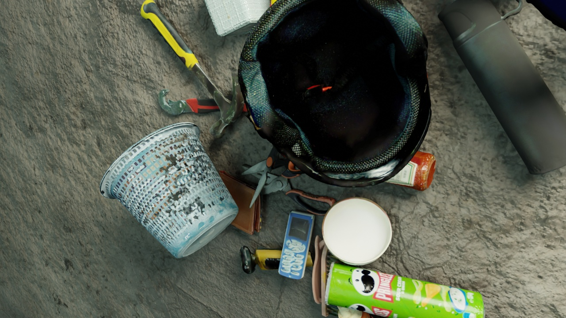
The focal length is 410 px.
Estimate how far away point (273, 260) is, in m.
0.786
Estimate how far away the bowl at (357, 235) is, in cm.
68.9
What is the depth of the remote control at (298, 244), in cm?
76.9
